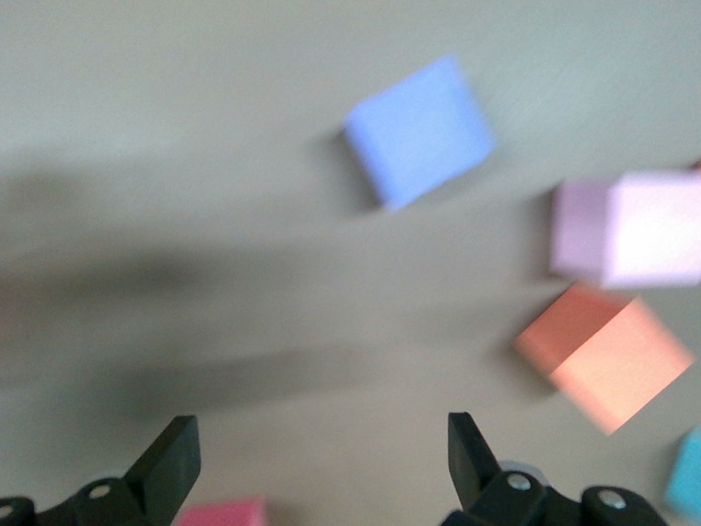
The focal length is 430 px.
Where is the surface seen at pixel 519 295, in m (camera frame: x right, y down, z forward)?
(0.124, 0.023, 0.314)

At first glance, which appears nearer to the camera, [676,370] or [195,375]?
[676,370]

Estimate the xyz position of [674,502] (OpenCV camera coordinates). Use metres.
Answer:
(0.256, 0.190, 0.336)

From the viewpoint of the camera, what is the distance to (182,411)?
320 mm

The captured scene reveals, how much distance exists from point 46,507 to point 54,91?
0.32 meters

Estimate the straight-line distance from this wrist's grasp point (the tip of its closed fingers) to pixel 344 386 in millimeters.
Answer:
160

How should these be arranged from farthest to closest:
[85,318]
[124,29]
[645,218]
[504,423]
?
[504,423], [85,318], [124,29], [645,218]

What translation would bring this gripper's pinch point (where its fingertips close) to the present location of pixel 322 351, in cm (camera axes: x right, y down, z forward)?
(-1.2, 0.4, 15.1)

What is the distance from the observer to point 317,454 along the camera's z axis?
328mm

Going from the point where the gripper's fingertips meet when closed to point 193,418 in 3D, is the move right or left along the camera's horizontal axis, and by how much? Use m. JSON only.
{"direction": "left", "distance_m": 0.044}

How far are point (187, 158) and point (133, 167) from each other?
0.128 ft

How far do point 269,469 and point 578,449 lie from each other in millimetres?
245

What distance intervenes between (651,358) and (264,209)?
0.881 ft

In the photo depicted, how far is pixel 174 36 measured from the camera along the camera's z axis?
10.96 inches

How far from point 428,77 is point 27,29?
26.3cm

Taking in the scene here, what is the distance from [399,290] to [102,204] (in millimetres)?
219

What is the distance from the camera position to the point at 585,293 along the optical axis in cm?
29.9

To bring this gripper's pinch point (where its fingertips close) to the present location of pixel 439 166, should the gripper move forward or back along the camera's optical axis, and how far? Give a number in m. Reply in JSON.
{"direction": "forward", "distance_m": 0.074}

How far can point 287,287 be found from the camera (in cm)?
30.6

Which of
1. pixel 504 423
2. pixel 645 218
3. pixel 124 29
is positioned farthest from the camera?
pixel 504 423

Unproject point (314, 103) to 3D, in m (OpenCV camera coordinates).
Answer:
(-0.026, -0.109, 0.287)

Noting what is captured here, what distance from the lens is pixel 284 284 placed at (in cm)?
30.6

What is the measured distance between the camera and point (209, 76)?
28.3 centimetres

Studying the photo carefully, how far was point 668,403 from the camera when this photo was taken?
0.33 meters

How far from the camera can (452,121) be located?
0.23m

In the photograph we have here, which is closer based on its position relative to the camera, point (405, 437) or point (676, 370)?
point (676, 370)

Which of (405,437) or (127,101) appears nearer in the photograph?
(127,101)
